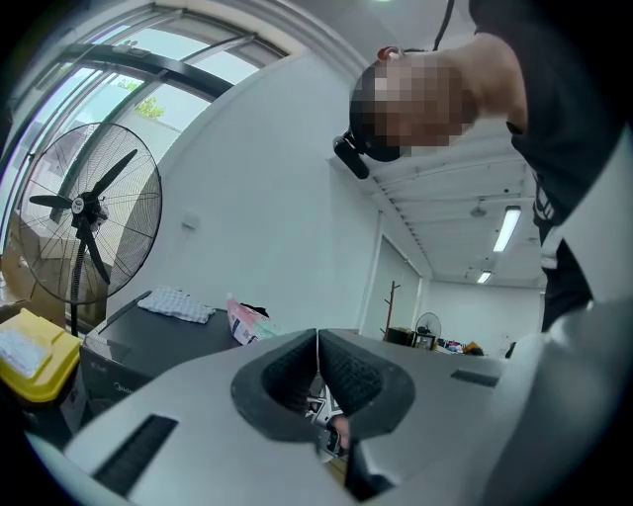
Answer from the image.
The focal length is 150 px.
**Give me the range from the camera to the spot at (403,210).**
8.3 feet

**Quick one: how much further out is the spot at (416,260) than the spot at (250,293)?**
8.3 feet

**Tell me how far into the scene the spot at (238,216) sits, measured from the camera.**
3.3 feet

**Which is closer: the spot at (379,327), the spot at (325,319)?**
the spot at (325,319)

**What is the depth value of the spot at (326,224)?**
5.1 feet

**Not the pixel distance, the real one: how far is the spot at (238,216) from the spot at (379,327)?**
9.7 feet

